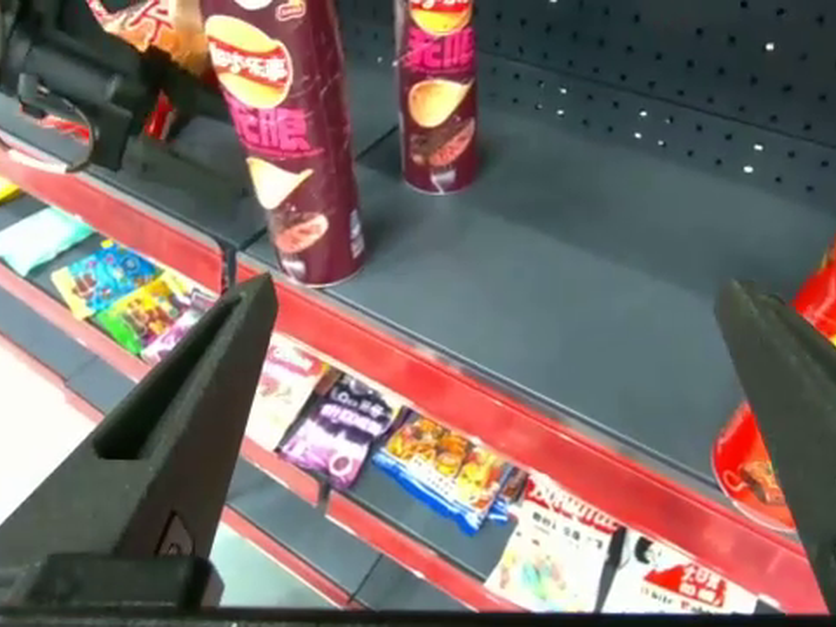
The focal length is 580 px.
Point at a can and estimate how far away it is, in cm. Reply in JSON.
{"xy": [274, 44], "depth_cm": 27.7}
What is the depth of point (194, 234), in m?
0.45
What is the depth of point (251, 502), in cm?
113.0
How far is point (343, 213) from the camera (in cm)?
36.3
